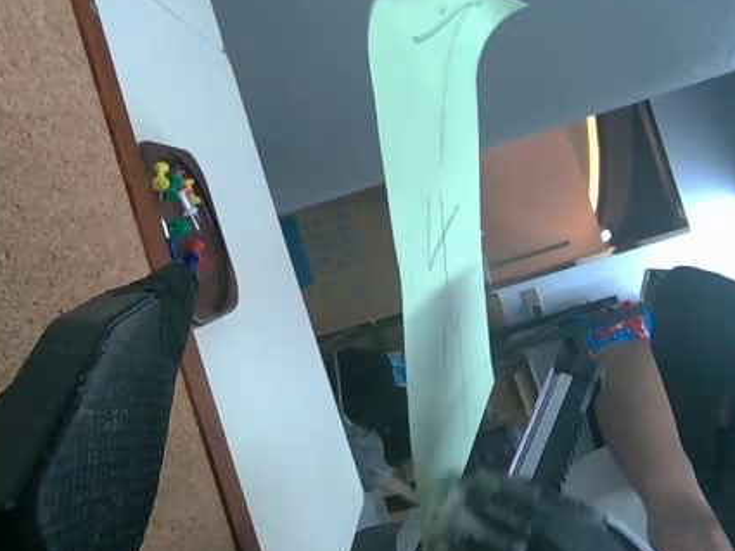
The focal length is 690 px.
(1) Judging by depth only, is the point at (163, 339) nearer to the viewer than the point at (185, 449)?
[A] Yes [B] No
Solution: A
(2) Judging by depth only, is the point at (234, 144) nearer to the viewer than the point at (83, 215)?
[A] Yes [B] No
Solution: B
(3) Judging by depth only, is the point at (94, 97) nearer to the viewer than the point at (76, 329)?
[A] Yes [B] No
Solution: B
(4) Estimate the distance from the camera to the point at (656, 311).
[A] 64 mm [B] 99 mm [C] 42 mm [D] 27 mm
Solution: B
